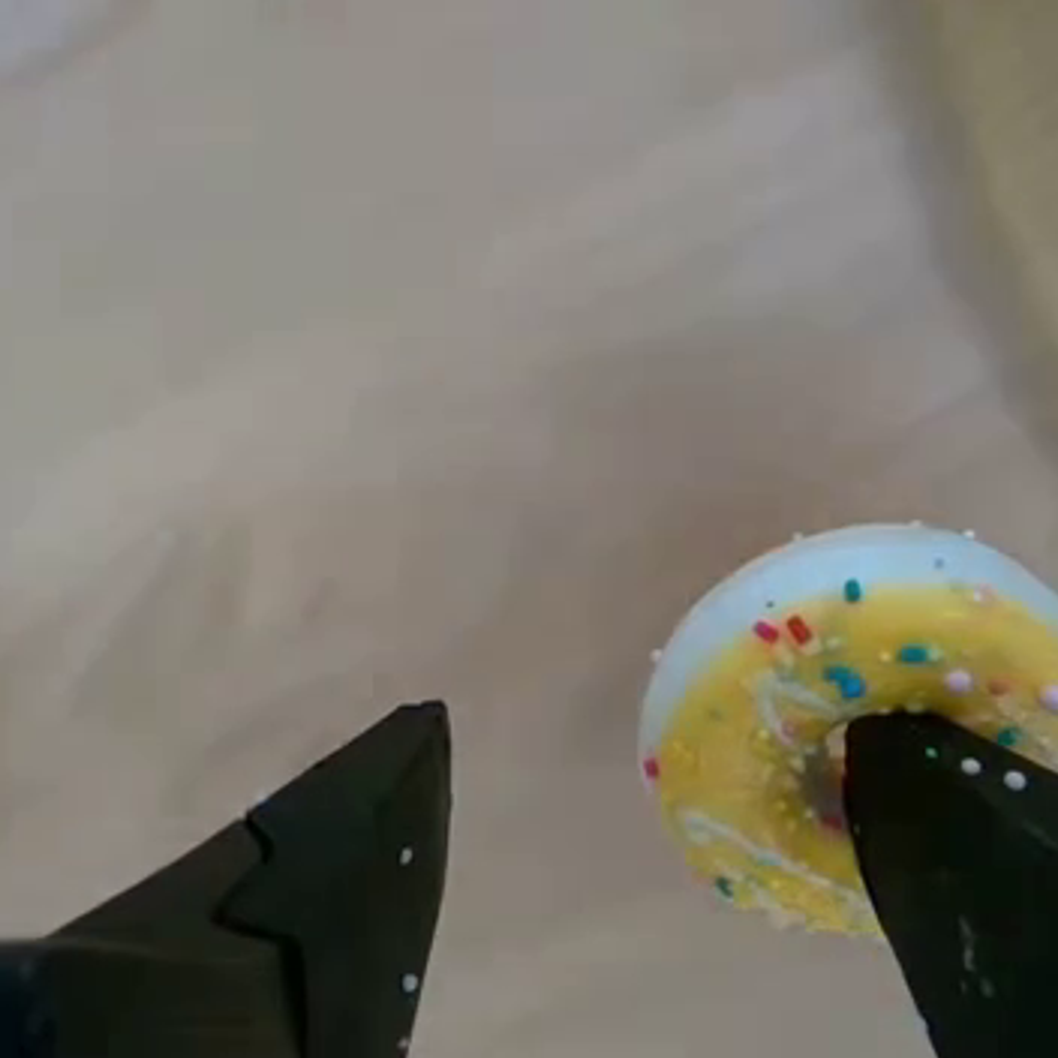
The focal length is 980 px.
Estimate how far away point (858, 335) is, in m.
0.127
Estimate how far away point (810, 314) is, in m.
0.127
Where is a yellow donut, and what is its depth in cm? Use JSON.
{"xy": [885, 617], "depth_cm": 9.7}
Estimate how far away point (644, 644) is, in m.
0.136
